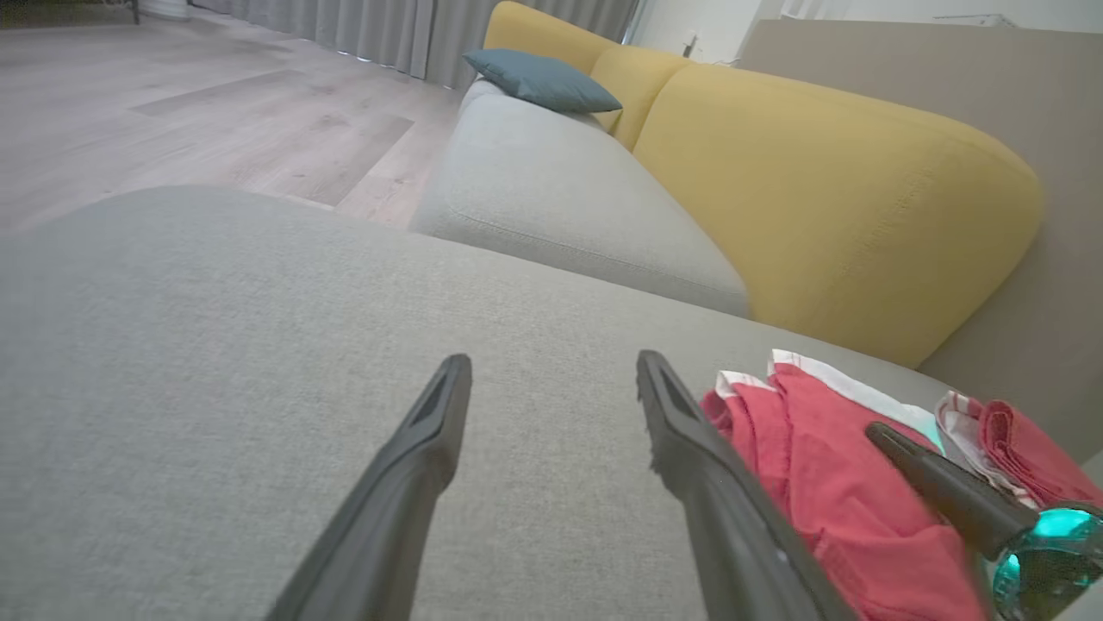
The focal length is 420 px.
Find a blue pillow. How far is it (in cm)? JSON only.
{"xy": [541, 80], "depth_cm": 149.8}
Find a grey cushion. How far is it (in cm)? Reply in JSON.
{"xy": [235, 324], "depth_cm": 23.4}
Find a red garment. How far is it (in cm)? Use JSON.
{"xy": [886, 548], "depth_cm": 18.3}
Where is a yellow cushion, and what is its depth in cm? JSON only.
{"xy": [867, 205], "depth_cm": 59.6}
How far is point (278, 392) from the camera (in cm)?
20.8
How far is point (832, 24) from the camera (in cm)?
116.4
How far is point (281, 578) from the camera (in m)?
0.150
